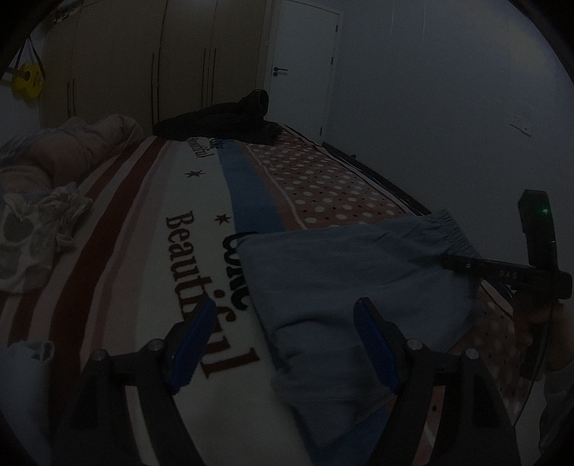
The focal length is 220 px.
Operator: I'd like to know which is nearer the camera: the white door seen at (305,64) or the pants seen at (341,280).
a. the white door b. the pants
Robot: b
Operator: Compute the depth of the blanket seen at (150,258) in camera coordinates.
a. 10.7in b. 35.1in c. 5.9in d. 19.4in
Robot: a
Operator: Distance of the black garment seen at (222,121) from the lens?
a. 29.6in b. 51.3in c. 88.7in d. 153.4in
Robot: a
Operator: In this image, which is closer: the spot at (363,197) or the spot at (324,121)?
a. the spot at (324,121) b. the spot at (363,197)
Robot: b
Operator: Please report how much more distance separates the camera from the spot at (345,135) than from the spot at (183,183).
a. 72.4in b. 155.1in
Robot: a
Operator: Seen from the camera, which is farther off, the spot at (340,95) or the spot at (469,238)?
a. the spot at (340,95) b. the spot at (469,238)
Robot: a
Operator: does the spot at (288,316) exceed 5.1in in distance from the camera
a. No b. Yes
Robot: b
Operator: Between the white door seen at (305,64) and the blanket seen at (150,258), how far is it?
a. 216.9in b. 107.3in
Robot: b
